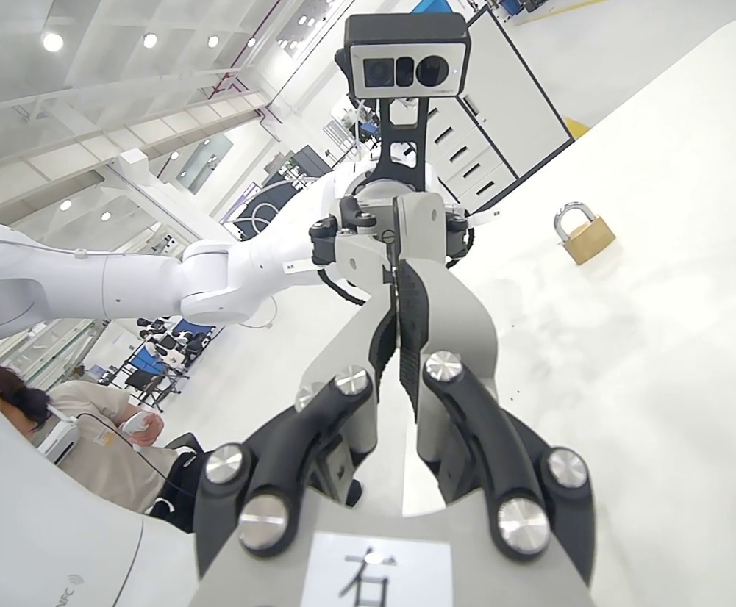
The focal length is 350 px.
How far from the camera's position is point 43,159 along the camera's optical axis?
3.682 m

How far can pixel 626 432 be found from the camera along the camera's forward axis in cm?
22.9

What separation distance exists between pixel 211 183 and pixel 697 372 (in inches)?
269.05

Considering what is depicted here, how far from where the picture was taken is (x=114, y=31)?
3.616 metres

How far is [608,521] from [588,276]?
0.730 ft

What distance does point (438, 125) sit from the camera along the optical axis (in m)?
1.891

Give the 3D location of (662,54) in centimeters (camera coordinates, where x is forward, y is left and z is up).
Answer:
(177.5, -174.1, 147.2)

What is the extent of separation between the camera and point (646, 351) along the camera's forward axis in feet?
0.818

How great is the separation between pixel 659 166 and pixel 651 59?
2.418 m

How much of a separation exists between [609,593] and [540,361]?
0.597ft

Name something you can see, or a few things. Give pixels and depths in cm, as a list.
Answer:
- table (680,370): 22.2 cm
- lock (584,236): 33.6 cm

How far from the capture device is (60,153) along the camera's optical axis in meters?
3.870

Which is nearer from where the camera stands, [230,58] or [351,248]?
[351,248]

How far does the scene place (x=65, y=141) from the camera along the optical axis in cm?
401.6

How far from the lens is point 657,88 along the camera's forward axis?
42.1 cm

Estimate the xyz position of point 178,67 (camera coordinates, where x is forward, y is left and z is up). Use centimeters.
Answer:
(505.3, 290.5, 361.9)

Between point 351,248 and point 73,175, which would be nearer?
point 351,248

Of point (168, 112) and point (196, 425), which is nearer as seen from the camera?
point (196, 425)
